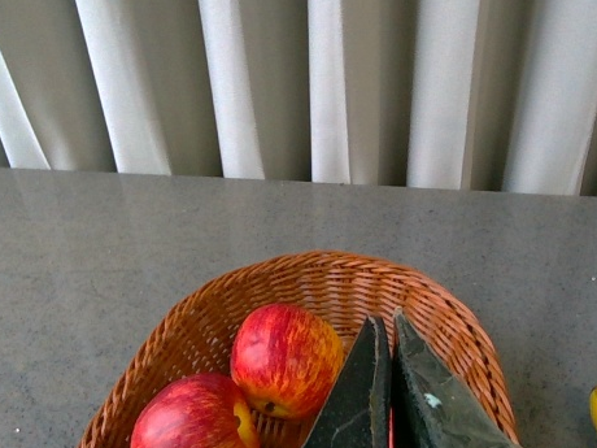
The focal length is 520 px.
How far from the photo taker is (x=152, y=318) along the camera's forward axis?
1.580 ft

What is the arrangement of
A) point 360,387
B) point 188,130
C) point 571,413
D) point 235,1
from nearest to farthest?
point 360,387 < point 571,413 < point 235,1 < point 188,130

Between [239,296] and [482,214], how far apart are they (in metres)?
0.331

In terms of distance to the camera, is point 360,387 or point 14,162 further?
point 14,162

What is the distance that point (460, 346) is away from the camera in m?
0.344

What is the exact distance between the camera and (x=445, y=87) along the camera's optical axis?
584 mm

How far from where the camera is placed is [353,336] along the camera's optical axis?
1.413 ft

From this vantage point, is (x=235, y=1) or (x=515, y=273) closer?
(x=515, y=273)

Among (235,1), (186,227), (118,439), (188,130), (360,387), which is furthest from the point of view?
(188,130)

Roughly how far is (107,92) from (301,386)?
0.505 m

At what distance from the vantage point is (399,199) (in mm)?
642

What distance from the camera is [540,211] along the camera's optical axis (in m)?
0.605

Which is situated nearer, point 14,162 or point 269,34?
point 269,34

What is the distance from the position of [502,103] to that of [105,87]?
49.5 centimetres

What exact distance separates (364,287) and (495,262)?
18.1cm

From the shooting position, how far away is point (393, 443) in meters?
0.088

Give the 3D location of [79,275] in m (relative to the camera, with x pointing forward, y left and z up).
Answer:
(0.544, 0.222, -0.053)

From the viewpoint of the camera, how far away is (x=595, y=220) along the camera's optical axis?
1.910 feet

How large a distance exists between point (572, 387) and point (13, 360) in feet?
1.486

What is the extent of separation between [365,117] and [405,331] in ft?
1.819

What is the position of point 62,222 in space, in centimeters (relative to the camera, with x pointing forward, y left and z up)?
(63.6, 28.0, 0.2)

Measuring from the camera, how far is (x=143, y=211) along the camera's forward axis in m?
0.650

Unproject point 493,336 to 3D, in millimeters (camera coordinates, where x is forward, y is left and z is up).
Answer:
(432, -167, -97)
